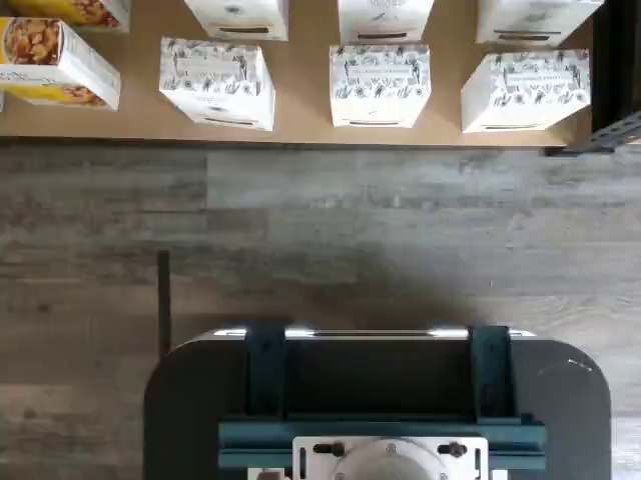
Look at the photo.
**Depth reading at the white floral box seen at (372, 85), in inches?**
29.0

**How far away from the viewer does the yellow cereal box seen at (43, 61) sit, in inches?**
28.6

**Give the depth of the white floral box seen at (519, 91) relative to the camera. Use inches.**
28.7

